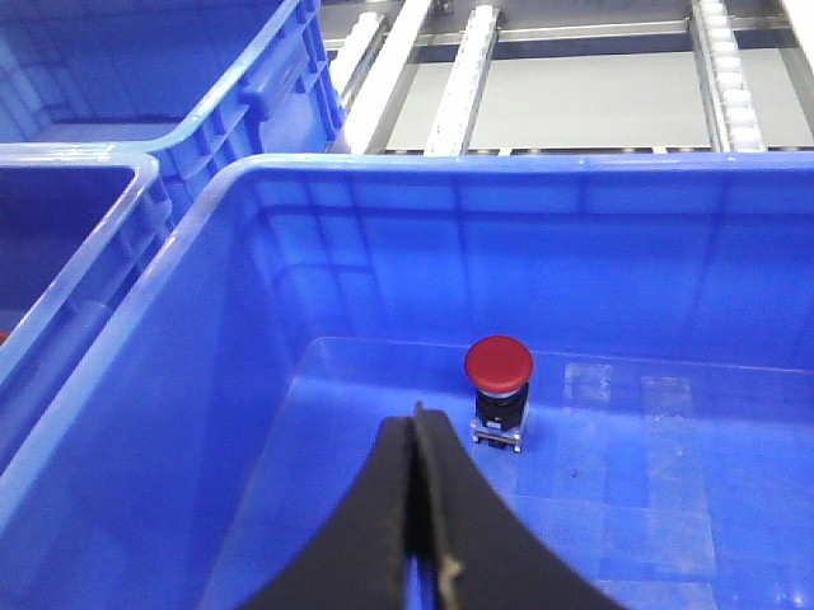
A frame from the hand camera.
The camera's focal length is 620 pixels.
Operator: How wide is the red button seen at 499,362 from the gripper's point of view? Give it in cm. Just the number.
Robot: 3.8
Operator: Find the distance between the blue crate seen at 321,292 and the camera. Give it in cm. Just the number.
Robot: 44.0
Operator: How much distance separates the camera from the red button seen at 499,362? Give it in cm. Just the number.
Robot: 35.2
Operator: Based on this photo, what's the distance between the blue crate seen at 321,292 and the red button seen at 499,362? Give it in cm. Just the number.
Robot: 14.9
